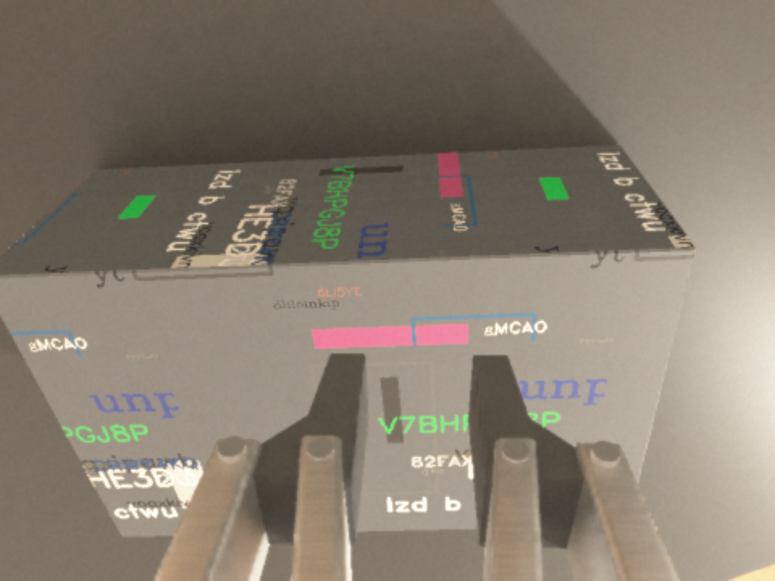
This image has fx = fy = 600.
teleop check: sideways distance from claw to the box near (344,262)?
26 millimeters left.
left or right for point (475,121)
Right.
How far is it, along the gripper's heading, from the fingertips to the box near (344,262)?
79 millimeters.
